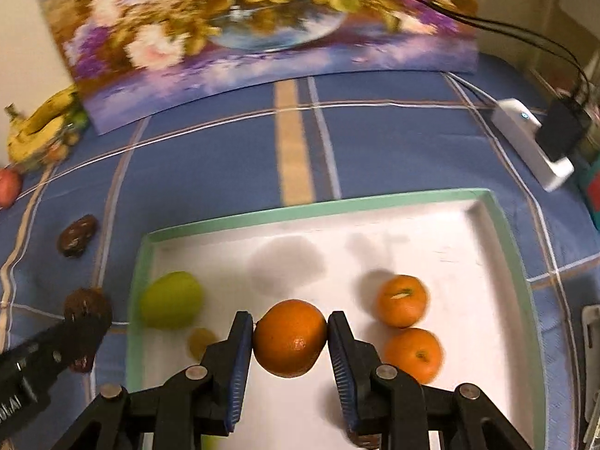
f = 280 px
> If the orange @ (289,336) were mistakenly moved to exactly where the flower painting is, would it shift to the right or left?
left
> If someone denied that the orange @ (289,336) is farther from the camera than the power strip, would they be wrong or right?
right
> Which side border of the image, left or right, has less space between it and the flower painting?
left
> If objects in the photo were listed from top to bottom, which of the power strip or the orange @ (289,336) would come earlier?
the power strip
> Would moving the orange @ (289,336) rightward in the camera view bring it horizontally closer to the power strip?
yes
